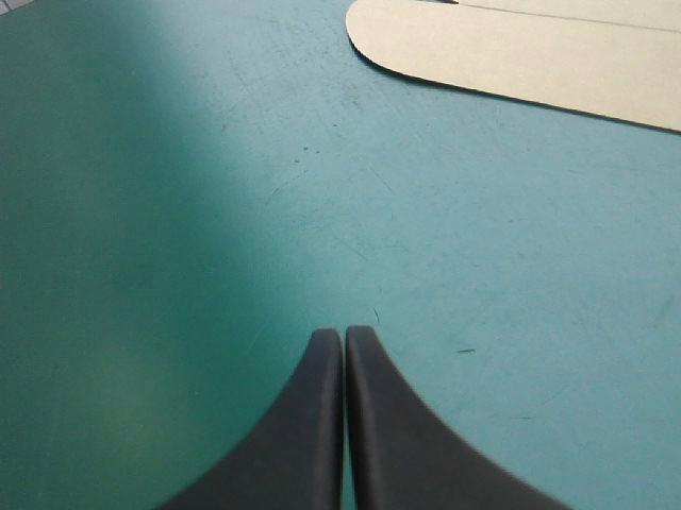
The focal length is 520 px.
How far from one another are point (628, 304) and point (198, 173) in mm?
283

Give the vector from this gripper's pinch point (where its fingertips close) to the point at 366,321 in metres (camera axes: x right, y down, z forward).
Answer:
(0.015, 0.020, 0.170)

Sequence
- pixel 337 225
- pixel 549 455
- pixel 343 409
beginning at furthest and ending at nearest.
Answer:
1. pixel 337 225
2. pixel 549 455
3. pixel 343 409

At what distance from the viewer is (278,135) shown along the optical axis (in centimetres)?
39.1

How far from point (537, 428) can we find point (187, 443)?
17.0 centimetres

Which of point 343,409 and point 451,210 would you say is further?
point 451,210

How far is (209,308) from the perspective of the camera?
0.311m

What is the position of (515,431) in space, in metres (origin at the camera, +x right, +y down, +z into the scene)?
(0.082, 0.094, 0.245)

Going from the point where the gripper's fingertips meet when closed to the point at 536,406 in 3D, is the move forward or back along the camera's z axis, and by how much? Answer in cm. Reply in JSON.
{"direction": "forward", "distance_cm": 13.0}

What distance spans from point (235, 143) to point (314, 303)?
15.4 cm

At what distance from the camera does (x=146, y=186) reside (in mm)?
383

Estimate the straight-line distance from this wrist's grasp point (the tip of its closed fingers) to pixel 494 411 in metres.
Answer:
0.161

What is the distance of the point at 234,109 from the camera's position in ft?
1.366

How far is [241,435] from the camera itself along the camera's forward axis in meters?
0.265

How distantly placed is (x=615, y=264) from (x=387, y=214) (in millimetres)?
129

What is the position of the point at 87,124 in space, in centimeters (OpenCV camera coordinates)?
(-20.6, -8.7, 44.0)

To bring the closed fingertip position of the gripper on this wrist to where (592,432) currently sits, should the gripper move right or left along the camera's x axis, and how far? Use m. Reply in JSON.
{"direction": "right", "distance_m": 0.113}

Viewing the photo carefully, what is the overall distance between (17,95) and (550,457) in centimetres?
51.5

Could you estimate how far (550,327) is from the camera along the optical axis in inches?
10.69

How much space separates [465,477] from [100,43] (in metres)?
0.556

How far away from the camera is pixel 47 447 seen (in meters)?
0.278

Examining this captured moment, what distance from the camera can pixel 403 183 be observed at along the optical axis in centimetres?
34.3

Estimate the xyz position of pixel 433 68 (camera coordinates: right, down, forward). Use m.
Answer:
(0.074, -0.123, 0.404)

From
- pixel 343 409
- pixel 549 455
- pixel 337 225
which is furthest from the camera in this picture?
pixel 337 225

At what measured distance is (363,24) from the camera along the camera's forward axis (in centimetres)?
45.1
